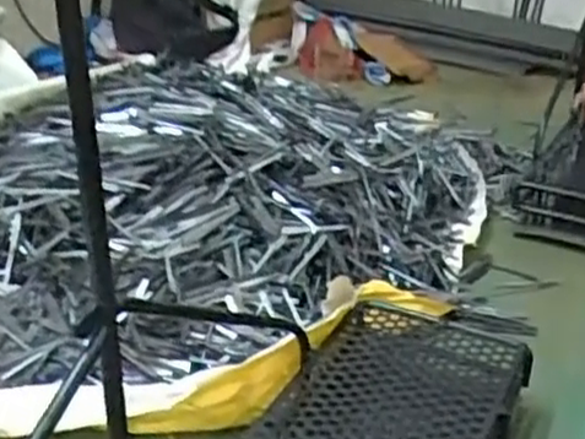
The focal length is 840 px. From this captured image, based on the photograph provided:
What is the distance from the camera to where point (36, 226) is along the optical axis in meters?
0.793

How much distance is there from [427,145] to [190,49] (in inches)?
28.24

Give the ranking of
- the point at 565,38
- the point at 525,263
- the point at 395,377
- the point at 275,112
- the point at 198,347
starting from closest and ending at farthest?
the point at 395,377 < the point at 198,347 < the point at 525,263 < the point at 275,112 < the point at 565,38

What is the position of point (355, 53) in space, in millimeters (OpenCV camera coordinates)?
(123, -326, 1639)

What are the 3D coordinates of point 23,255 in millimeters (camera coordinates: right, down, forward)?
(-239, 32, 774)

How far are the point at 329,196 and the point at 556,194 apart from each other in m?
0.263

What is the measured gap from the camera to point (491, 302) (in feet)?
2.759

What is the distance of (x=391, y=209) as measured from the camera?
97.5 cm

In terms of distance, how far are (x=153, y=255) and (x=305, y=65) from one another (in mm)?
821

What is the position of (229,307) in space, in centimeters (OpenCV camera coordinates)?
(-5.5, 7.7, 75.2)

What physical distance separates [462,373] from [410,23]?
4.074ft

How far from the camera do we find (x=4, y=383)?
66.9cm

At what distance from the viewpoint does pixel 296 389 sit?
0.603 m

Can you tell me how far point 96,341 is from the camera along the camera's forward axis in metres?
0.391

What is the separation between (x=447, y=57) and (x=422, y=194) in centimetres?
76.7

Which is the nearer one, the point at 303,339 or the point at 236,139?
the point at 303,339

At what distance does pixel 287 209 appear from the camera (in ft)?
2.895

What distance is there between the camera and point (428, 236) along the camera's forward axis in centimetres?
93.5

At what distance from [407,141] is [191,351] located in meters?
0.524

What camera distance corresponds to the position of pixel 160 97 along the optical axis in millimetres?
976

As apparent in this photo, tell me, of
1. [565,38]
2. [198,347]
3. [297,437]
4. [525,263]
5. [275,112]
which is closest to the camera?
[297,437]

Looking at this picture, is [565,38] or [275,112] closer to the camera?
[275,112]

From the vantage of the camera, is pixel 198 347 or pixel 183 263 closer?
pixel 198 347
